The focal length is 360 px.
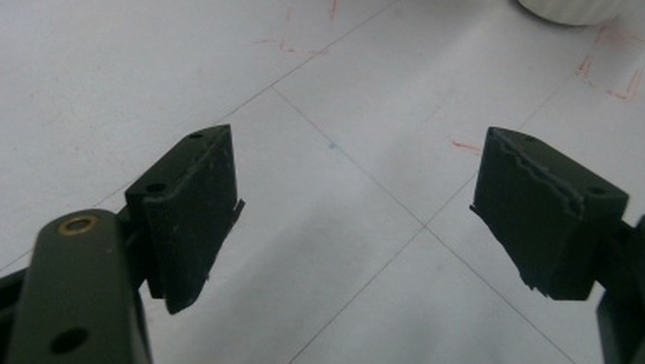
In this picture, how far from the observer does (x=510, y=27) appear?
185mm

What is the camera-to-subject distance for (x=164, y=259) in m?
0.078

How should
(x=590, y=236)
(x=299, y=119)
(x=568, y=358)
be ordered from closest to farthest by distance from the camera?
(x=590, y=236), (x=568, y=358), (x=299, y=119)

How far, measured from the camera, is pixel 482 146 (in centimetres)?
15.4

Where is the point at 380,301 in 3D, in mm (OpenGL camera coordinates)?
(20, -42, -126)

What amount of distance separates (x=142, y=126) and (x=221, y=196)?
0.275ft

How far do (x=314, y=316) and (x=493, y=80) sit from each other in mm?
134

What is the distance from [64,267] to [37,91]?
0.475ft

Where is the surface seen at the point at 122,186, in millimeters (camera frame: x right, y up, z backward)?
(-79, -2, -145)

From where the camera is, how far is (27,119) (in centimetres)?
15.9

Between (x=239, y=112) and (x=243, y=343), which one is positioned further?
(x=239, y=112)

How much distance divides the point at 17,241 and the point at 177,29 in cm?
11.7

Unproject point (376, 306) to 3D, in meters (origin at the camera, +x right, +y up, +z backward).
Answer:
(0.019, -0.043, -0.125)

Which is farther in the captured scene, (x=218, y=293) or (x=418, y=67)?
(x=418, y=67)

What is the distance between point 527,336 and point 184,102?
0.537ft

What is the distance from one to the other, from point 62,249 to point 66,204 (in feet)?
0.300

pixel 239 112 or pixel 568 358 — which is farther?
pixel 239 112

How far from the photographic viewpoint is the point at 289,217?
0.458 feet

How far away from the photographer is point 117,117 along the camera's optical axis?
0.160 metres

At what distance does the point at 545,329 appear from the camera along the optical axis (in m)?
0.120

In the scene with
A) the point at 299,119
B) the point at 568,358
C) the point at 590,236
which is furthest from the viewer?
the point at 299,119

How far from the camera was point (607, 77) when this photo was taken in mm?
168

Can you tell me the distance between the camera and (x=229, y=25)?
18.6cm
